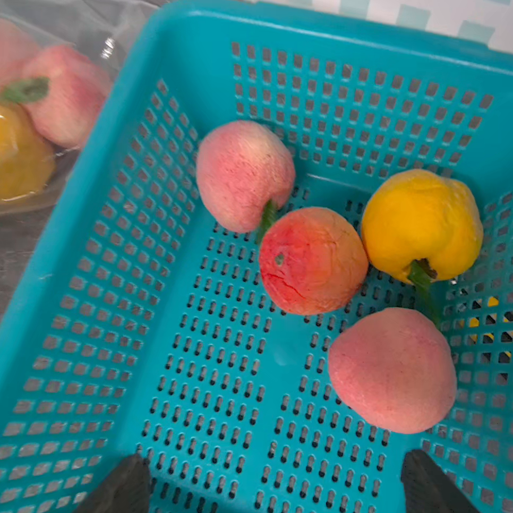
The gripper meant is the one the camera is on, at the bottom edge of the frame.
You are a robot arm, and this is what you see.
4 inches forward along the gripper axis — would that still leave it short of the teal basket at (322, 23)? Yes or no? Yes.
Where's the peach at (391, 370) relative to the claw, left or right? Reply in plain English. From the hand's current position, the peach at (391, 370) is to the right.
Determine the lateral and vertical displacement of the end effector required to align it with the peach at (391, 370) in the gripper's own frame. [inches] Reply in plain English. In the end effector's frame, pointing the fingers straight at the peach at (391, 370) calls for a shift of 2.5 inches to the right and 1.5 inches down.
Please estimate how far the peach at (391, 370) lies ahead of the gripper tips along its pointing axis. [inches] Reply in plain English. Counting only the direction the gripper points, the peach at (391, 370) is ahead of the jaw tips by 3.6 inches.
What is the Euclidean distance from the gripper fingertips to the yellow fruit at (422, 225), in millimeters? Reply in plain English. The distance from the fingertips to the yellow fruit at (422, 225) is 172 millimeters.
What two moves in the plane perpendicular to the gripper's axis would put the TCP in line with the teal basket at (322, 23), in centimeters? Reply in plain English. The sideways and vertical offset from the gripper's axis to the teal basket at (322, 23) is 2.8 centimeters to the right and 12.2 centimeters up.
